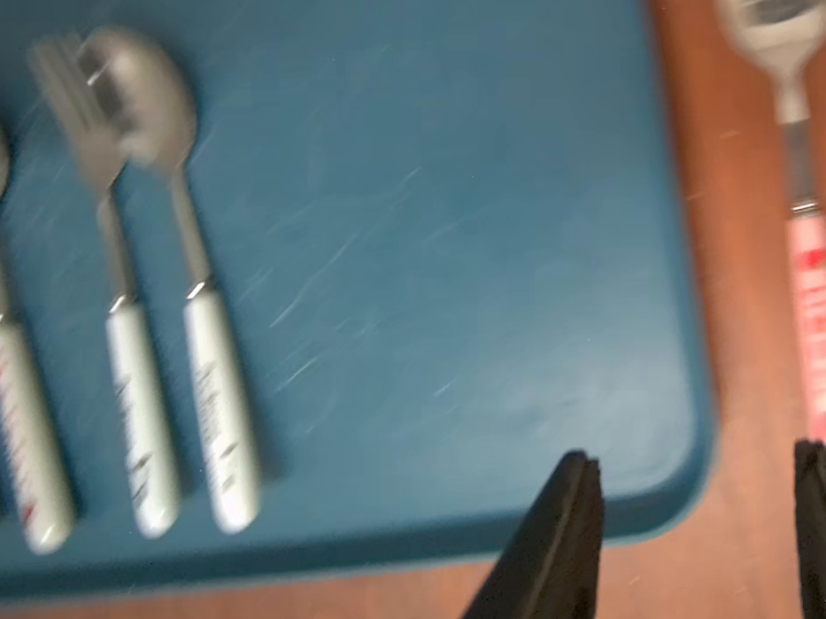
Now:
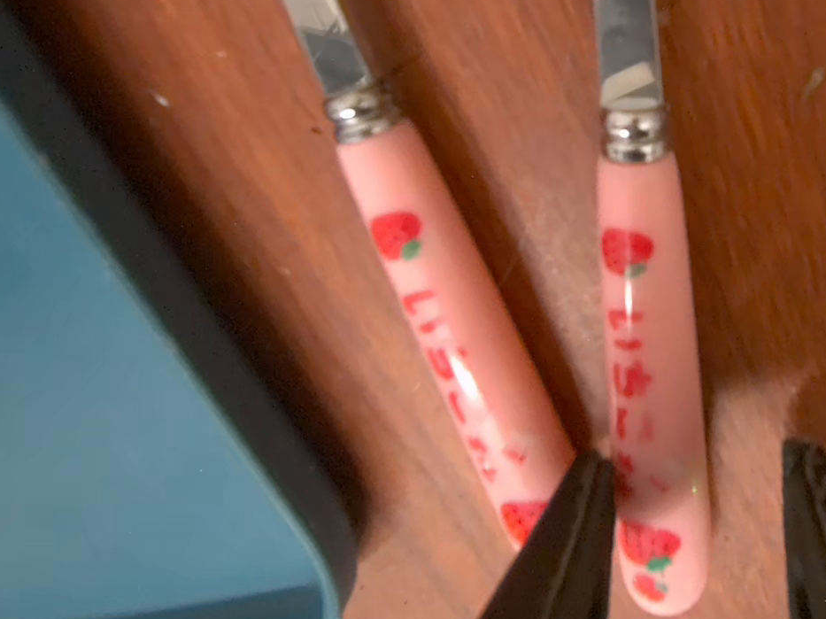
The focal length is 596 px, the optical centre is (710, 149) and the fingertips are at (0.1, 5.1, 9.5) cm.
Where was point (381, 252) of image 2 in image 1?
[802, 266]
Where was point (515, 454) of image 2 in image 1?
out of view
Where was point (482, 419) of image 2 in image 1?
out of view
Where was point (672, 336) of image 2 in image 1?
out of view
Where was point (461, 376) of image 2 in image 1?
out of view
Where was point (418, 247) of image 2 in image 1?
out of view
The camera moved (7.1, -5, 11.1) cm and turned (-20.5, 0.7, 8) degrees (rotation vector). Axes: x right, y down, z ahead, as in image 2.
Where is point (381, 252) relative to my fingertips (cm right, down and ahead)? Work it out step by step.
In image 1: (802, 266)
Lens distortion: small
Corrected for the turn = (802, 266) rotated by (20.5, -0.7, -8) degrees = (795, 38)
Disparity in x = 795 - 381 = 414 px
Pixels from centre = 795 - 710 = 85 px
Depth = (focal length × move right - pixels from centre × move ahead) / disparity = (596 × 7.1 - 85 × 11.1) / 414 = (4231.6 - 943.5) / 414 = 3288.1 / 414 = 7.9 cm
Right of the camera = (x - centre x) × depth / focal length = (381 - 710) × 7.9 / 596 = -4.4 cm
Down from the camera = (y - centre y) × depth / focal length = (252 - 149) × 7.9 / 596 = 1.4 cm
Offset = (right, down, depth) - fingertips = (-4.4, 1.4, 7.9) - (0.1, 5.1, 9.5) = (-4.5, -3.7, -1.6) cm
Between the fingers? no
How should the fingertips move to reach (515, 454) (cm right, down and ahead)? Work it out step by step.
In image 1: out of view, so can't triangulate
Depth by eye ≈ 8.8 cm
Right of the camera ≈ -2.9 cm
Down from the camera ≈ 4.2 cm
Offset = (right, down, depth) - fingertips = (-2.9, 4.2, 8.8) - (0.1, 5.1, 9.5) = (-3.0, -0.9, -0.7) cm
Between the fingers? maybe
